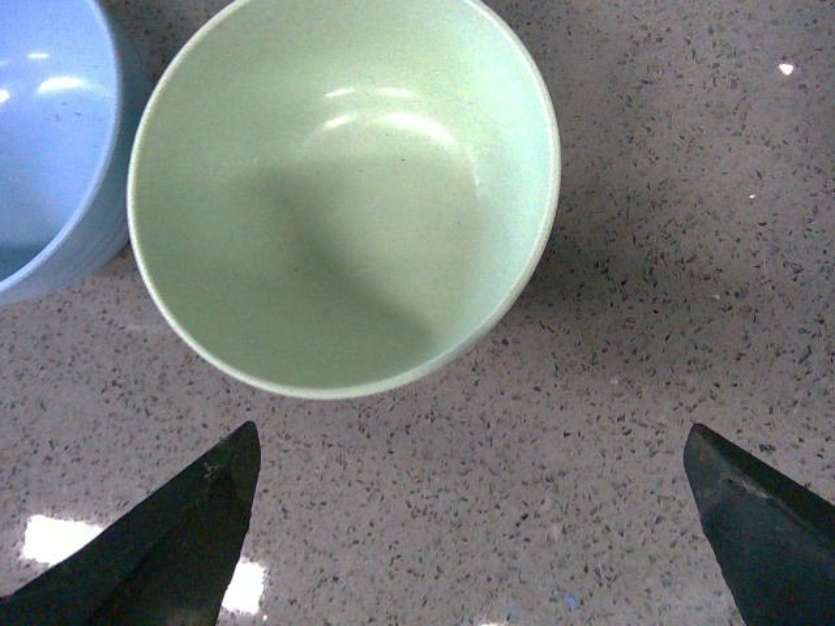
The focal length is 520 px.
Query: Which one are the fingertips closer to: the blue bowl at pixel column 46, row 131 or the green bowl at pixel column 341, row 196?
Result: The answer is the green bowl.
